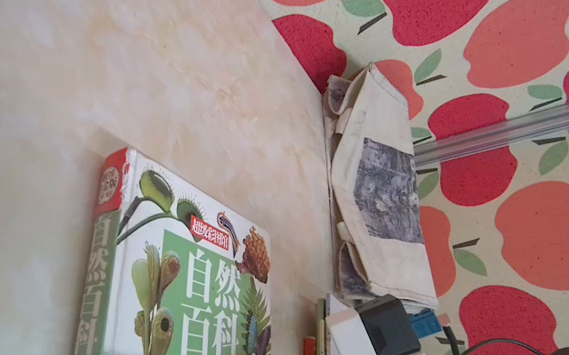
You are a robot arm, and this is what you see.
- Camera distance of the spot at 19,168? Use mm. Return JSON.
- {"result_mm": 182}
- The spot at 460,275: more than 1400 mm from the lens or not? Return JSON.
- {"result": false}
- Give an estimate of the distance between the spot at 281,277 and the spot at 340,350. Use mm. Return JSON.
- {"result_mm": 205}
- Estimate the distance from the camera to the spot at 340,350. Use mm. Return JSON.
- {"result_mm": 225}
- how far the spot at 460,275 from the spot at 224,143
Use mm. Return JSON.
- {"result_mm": 614}
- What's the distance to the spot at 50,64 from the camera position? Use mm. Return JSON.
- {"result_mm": 217}
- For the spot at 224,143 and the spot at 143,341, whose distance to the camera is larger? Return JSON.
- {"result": "spot at 224,143"}
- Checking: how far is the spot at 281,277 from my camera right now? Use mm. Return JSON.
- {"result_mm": 427}
